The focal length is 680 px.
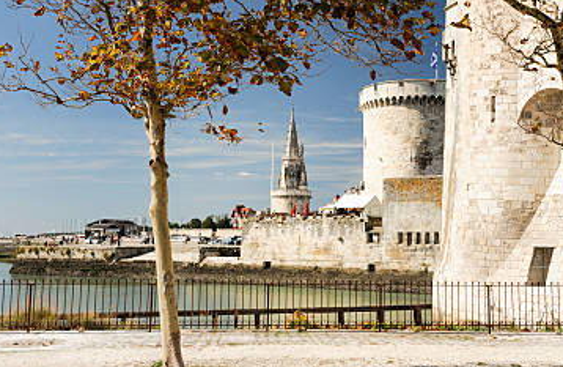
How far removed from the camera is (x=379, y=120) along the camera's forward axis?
163 feet

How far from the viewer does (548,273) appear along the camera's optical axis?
714 inches

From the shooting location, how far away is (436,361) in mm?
10872

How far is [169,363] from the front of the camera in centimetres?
1010

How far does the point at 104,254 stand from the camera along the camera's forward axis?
2458 inches

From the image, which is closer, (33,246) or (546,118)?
(546,118)

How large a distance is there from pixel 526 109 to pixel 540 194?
2519 millimetres

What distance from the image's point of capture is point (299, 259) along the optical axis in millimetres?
45014

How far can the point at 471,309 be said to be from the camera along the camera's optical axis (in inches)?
762

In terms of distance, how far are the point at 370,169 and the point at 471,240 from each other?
29.9 m

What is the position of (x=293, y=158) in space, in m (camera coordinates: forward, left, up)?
(74.57, -1.34, 2.78)

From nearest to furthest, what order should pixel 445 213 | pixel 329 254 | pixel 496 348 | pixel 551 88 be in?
pixel 496 348, pixel 551 88, pixel 445 213, pixel 329 254

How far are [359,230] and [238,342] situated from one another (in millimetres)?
28173

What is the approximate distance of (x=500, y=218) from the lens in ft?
63.9

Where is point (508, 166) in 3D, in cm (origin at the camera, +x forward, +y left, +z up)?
(1949, -670, 50)

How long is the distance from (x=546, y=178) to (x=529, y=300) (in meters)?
3.69

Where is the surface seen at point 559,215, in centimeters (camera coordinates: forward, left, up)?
(1813, -764, -88)

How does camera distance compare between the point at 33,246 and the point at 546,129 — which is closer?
the point at 546,129

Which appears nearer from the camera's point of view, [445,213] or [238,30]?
[238,30]

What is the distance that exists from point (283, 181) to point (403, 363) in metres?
64.4

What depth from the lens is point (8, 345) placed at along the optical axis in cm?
1318

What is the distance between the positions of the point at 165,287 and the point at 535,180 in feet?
42.2

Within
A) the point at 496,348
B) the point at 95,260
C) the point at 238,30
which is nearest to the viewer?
the point at 238,30
